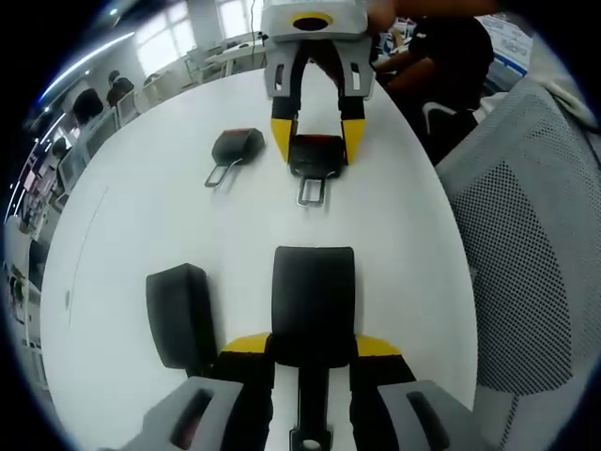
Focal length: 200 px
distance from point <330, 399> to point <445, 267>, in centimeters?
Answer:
The straight-line distance between point <330, 399> and point <445, 267> is 13.6 cm.
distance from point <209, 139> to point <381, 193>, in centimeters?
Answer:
The straight-line distance between point <209, 139> and point <381, 193> is 24.2 cm.
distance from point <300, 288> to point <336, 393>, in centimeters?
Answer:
The straight-line distance between point <300, 288> and point <336, 393> is 8.0 cm.
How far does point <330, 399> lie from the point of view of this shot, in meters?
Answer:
Point <330, 399> lies at roughly 0.101 m from the camera.
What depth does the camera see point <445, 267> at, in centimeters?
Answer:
Point <445, 267> lies at roughly 13.7 cm from the camera.
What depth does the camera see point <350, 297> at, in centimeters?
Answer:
Seen from the camera, point <350, 297> lies at a depth of 10.2 cm.
